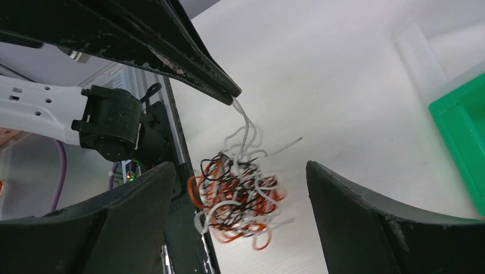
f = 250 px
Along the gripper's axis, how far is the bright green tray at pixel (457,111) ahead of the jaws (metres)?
0.094 m
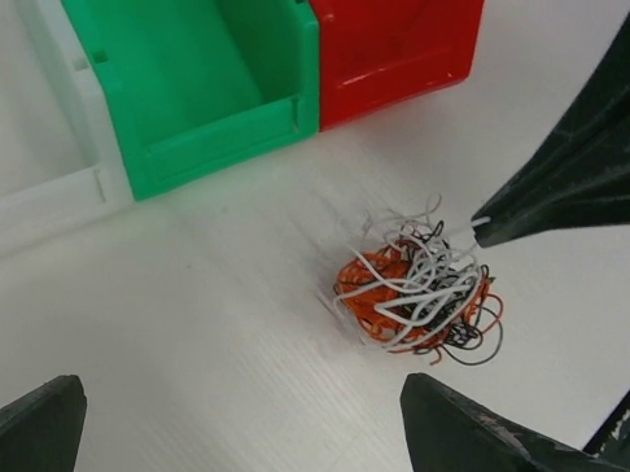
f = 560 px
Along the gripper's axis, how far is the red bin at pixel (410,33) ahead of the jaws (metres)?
0.312 m
